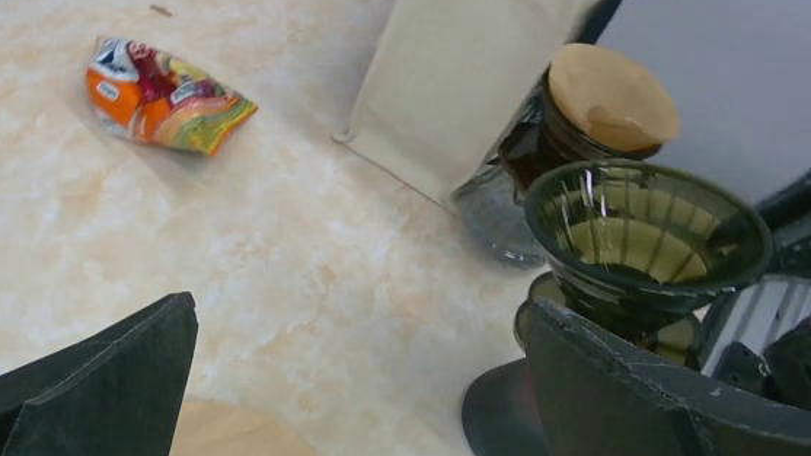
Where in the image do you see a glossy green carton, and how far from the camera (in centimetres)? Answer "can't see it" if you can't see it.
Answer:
can't see it
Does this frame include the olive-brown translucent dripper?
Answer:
yes
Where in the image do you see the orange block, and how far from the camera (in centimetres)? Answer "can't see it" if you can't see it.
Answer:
can't see it
